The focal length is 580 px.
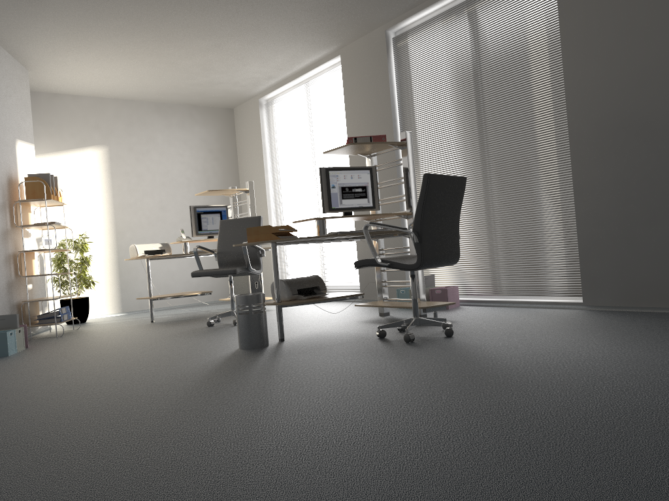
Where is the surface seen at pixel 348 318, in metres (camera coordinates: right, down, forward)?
(0.13, 0.62, 5.29)

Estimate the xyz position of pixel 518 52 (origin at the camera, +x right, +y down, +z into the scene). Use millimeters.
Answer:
(1574, -1697, 4959)

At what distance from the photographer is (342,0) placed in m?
5.50

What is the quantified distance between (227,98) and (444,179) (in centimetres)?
559

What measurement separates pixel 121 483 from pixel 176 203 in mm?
7138

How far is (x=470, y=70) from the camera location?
5384 mm

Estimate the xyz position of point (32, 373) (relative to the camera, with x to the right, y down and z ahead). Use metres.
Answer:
(-1.92, 0.78, 3.68)

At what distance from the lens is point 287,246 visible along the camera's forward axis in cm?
818

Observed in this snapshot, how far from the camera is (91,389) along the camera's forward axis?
3.03m

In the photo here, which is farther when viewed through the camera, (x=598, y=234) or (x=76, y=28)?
(x=76, y=28)

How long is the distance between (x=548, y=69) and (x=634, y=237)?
1.55 meters

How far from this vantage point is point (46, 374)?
3.62 meters

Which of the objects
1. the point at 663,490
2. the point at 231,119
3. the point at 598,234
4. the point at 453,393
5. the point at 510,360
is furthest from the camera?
the point at 231,119

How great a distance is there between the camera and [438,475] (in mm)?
1522

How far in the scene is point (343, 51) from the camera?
6776 millimetres

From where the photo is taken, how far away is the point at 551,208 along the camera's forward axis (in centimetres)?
480

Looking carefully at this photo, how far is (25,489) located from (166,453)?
1.34 ft

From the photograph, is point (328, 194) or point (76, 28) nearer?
point (328, 194)

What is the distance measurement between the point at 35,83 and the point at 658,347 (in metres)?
7.23

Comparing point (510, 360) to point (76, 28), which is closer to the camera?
point (510, 360)

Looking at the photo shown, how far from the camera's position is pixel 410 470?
157 centimetres

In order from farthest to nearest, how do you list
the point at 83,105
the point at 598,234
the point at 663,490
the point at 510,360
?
the point at 83,105 → the point at 598,234 → the point at 510,360 → the point at 663,490

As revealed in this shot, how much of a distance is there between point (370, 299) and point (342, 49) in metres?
2.93
